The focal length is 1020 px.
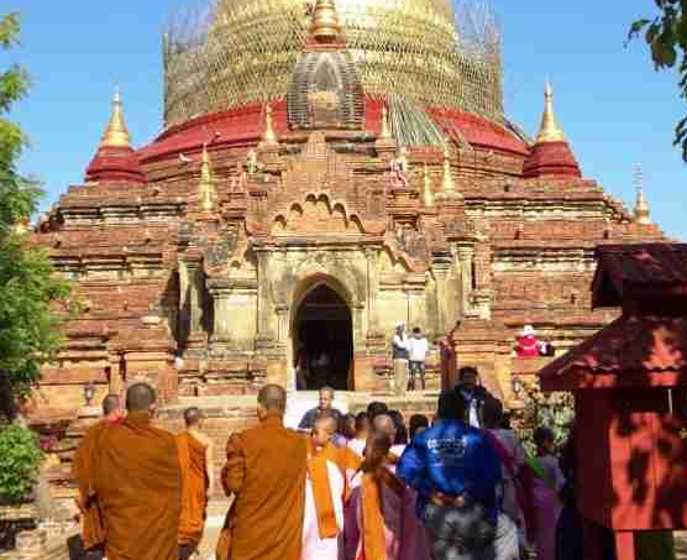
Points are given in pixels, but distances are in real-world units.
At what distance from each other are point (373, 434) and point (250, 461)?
4.57ft

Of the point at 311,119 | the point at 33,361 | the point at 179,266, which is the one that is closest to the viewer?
the point at 33,361

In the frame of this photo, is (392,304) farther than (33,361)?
Yes

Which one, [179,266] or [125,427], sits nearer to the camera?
[125,427]

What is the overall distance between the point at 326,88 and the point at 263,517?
2709 cm

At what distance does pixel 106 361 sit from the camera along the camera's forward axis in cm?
1997

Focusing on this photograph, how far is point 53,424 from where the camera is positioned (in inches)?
655

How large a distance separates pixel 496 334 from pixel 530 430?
3081mm

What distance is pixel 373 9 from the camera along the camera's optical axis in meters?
40.0

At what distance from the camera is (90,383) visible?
1954 centimetres

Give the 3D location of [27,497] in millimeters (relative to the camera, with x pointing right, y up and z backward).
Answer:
(-4158, -2860, -13830)

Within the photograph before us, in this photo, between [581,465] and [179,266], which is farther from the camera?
[179,266]

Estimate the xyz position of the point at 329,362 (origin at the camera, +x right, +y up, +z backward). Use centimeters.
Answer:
(-39, -230, -2869)

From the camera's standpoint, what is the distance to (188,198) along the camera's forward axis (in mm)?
32018

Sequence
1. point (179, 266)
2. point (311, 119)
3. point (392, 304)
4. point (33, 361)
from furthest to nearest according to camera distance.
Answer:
1. point (311, 119)
2. point (179, 266)
3. point (392, 304)
4. point (33, 361)

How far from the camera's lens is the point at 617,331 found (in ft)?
22.4

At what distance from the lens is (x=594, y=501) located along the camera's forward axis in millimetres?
6985

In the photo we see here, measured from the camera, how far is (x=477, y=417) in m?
8.47

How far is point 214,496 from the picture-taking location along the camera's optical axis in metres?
15.4

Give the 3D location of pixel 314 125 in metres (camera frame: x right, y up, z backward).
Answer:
(-0.90, 4.81, -31.70)

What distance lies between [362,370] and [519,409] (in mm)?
5199

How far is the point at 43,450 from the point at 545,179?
879 inches

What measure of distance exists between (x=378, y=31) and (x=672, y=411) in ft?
113
